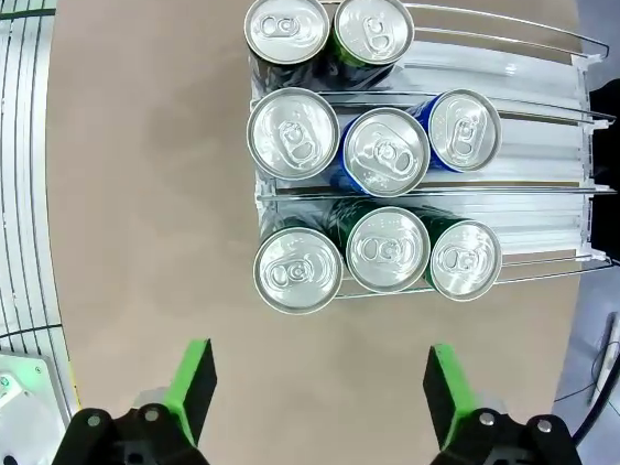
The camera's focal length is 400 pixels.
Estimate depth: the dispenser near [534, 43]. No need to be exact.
That's 14 in.
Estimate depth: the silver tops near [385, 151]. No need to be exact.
That's 9 in.
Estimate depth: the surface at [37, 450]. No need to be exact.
That's 17 in.
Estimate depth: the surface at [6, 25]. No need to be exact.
That's 16 in.
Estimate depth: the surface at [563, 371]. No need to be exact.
That's 58 in.
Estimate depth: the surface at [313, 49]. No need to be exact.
That's 9 in.
